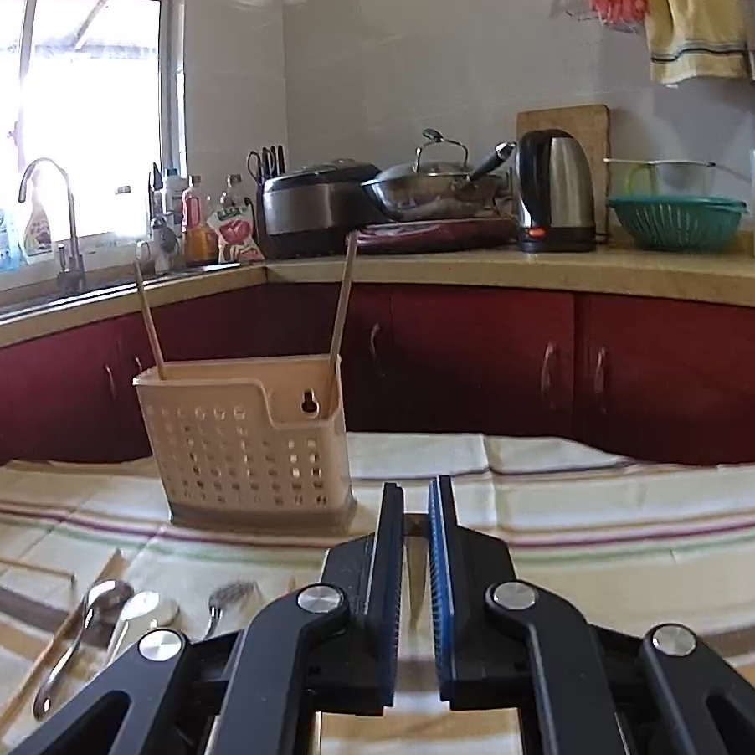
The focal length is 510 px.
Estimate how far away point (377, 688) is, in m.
0.066
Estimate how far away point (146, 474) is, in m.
0.555
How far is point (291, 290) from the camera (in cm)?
110.4
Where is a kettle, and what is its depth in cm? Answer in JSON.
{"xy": [556, 204], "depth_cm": 86.2}
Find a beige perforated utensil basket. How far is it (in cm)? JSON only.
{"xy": [240, 439], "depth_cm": 41.3}
